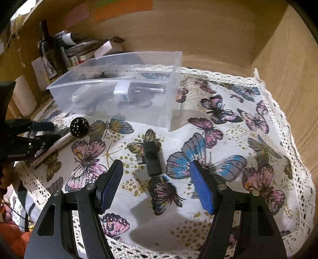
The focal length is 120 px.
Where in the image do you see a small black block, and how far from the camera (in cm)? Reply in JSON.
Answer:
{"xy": [153, 161], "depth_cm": 13.7}

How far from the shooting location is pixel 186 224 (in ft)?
0.288

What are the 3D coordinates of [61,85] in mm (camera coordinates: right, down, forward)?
(-163, -80, 154)

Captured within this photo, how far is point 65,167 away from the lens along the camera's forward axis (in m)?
0.135

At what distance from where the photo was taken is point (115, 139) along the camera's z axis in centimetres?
16.4

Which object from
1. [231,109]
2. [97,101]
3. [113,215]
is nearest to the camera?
[113,215]

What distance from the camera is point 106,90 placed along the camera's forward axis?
5.86 inches

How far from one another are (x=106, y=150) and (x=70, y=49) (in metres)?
0.374

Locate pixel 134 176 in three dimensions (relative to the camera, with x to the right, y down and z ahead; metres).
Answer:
(-0.024, 0.049, 0.130)

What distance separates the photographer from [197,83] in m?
0.257

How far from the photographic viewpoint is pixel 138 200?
4.34 inches

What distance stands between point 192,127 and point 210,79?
0.192 meters

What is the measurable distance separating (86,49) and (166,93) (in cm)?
34.3

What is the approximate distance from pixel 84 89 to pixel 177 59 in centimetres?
15.5

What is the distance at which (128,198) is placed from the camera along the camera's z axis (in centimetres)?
11.2

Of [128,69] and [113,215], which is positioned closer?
[113,215]

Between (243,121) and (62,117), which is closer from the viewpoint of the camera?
(243,121)

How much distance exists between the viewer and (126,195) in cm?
11.4
